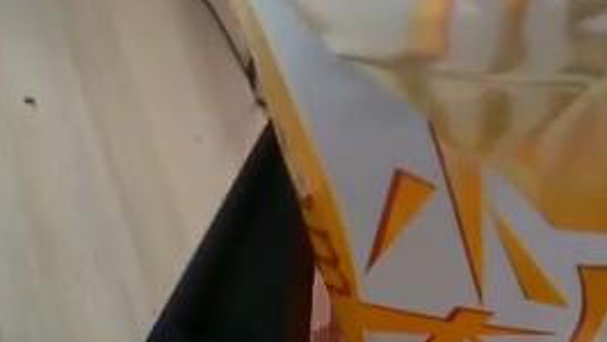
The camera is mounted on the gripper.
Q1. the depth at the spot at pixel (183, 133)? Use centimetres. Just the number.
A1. 41.8

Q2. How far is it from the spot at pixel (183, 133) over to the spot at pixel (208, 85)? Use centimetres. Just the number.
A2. 6.4

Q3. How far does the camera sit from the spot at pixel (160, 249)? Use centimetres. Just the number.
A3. 34.9

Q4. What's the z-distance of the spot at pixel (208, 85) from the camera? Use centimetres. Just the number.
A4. 47.3

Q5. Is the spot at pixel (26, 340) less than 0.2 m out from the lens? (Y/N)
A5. N.

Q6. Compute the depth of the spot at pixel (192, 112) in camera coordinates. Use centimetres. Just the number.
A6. 43.6

